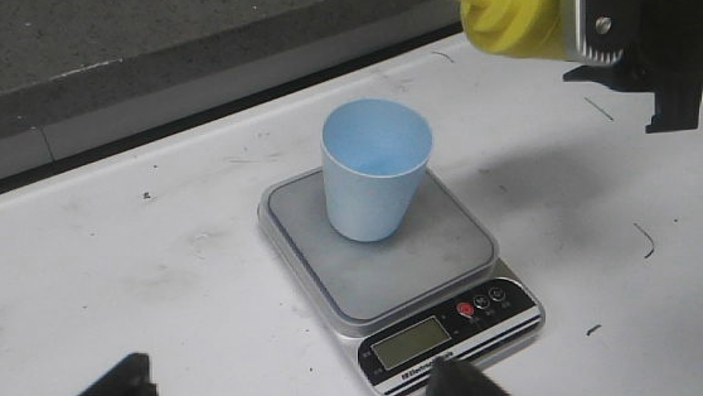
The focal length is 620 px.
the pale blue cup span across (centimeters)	7
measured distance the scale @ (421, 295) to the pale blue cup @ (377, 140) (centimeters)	11
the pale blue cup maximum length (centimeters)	10
